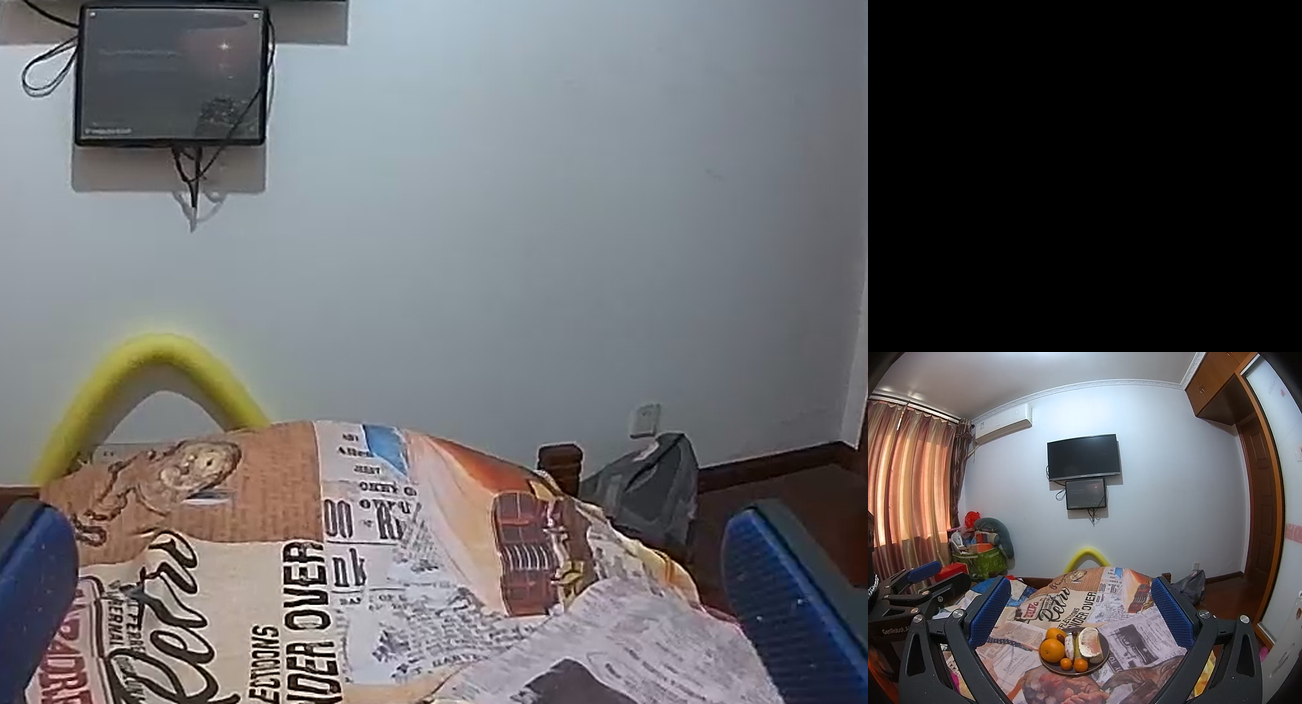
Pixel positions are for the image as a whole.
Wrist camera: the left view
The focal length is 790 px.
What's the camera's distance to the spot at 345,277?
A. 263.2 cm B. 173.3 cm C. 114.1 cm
B

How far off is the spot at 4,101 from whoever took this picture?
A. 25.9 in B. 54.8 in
B

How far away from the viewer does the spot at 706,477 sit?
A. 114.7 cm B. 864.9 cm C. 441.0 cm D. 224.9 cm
D

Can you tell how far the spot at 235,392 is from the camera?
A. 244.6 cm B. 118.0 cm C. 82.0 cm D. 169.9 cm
D

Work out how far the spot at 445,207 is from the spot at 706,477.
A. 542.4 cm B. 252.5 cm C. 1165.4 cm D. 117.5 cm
D

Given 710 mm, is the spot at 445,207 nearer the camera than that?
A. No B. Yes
A

